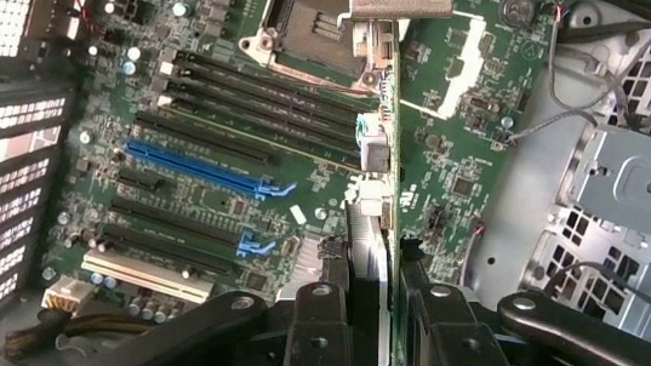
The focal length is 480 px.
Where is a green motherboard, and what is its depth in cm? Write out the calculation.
Position in the image: (178, 83)
Opposite edges: (89, 39), (500, 176)
Apparent size = √((500 − 89)² + (176 − 39)²) = 433 px
Physical size ≈ 28.6 cm
Depth = focal length × physical size ÷ apparent size = 480 × 28.6 ÷ 433 = 31.7 cm
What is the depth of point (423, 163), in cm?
32.5
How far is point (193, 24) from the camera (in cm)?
30.7
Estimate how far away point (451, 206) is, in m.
0.33
